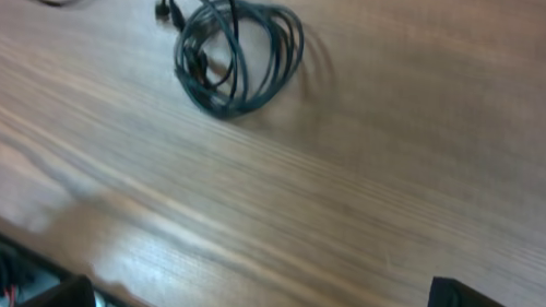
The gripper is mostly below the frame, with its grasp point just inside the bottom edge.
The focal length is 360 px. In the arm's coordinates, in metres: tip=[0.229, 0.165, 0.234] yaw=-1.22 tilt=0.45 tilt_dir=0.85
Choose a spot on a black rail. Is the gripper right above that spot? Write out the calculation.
Black rail: pixel (38, 261)
Spot straight below the gripper: (326, 193)
Offset right in the picture ≈ -0.328 m
Offset up in the picture ≈ -0.091 m
Picture right, in the arm's axes = (cos(yaw), sin(yaw)) = (cos(-1.22), sin(-1.22)) = (0.344, -0.939)
Picture up, in the arm's axes = (-sin(yaw), cos(yaw)) = (0.939, 0.344)
Move = offset right × picture right + offset up × picture up = -0.328 × (0.344, -0.939) + (-0.091) × (0.939, 0.344) = (-0.198, 0.277) m
New position = tip + move = (0.229, 0.165) + (-0.198, 0.277) = (0.031, 0.442) m
Distance to move = √((-0.198)² + 0.277²) = 0.340 m
Lined up (within 0.02 m)? 0.340 ≥ 0.02, so no
